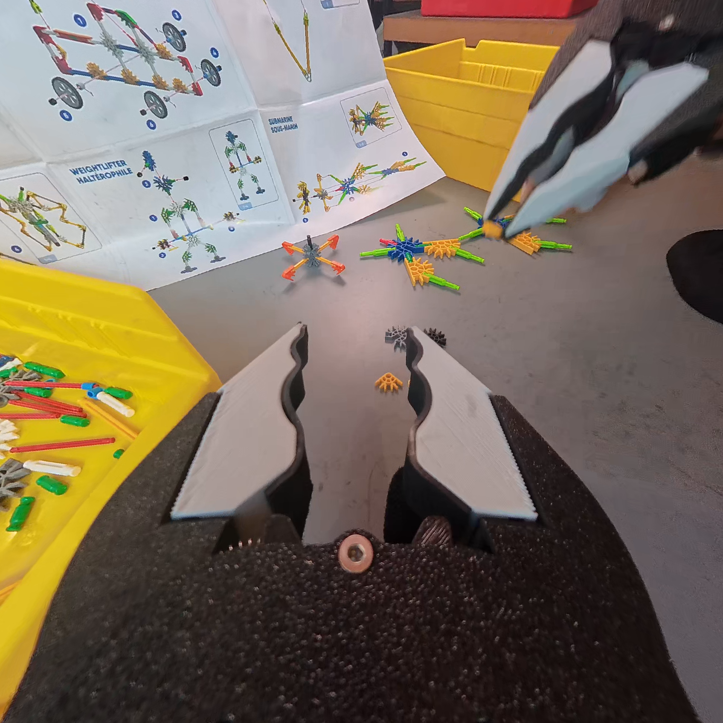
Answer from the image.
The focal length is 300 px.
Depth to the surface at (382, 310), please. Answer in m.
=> Approximately 0.268 metres.
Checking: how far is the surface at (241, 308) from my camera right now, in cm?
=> Maybe 27.8 centimetres.
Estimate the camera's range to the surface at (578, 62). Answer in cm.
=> It's roughly 17.6 centimetres from the lens.
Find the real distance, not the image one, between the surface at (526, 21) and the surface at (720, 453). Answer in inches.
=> Somewhere around 26.9 inches.
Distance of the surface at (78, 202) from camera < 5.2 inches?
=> No.
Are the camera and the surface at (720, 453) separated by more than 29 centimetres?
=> No.
